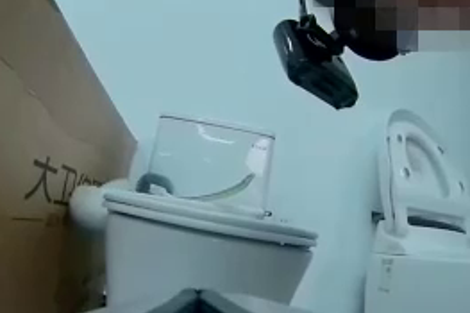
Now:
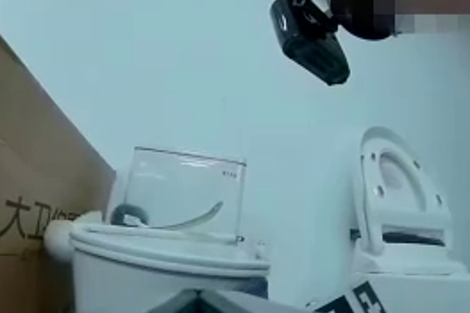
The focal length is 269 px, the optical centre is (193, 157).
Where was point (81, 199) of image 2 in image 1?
[105, 166]
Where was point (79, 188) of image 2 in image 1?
[104, 154]
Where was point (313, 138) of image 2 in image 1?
[339, 117]
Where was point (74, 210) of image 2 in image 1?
[98, 177]
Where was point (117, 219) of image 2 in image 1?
[142, 187]
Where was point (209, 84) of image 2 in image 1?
[235, 57]
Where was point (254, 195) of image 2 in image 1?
[278, 172]
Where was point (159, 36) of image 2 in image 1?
[183, 6]
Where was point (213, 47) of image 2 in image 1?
[239, 19]
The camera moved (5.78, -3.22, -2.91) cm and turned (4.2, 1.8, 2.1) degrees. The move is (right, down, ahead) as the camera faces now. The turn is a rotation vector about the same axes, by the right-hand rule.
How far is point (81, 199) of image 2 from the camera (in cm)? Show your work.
Same point in image 1: (105, 166)
Lens distortion: too large to triangulate
Estimated depth ≈ 71.1 cm
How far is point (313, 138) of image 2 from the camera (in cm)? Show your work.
Same point in image 1: (339, 117)
Lens distortion: too large to triangulate
Estimated depth ≈ 111.4 cm
